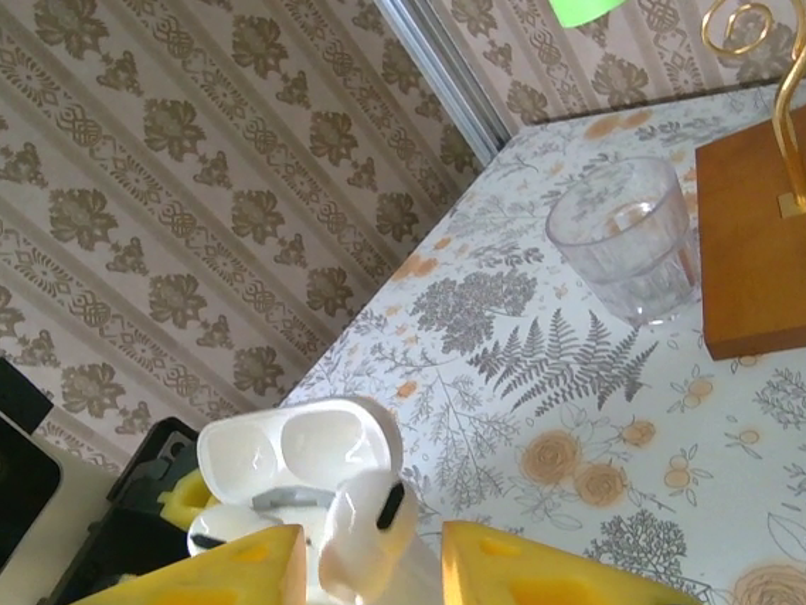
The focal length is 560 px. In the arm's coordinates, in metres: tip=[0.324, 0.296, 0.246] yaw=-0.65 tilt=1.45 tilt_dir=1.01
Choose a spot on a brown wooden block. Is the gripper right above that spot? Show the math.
Brown wooden block: at (757, 254)
Where the gripper would land: (392, 565)
Offset right in the image: about 0.156 m
Offset up in the image: about 0.256 m
Image right, in the arm's axes = (cos(yaw), sin(yaw)) = (cos(-0.65), sin(-0.65)) = (0.796, -0.605)
Image up, in the arm's axes = (-sin(yaw), cos(yaw)) = (0.605, 0.796)
Move = offset right * image right + offset up * image up = 0.156 * (0.796, -0.605) + 0.256 * (0.605, 0.796) = (0.279, 0.109) m
Goal = tip + move = (0.324, 0.296) + (0.279, 0.109) = (0.603, 0.405) m
Length of the move = sqrt(0.279^2 + 0.109^2) = 0.300 m
Lined up (within 0.02 m)? 0.300 >= 0.02, so no
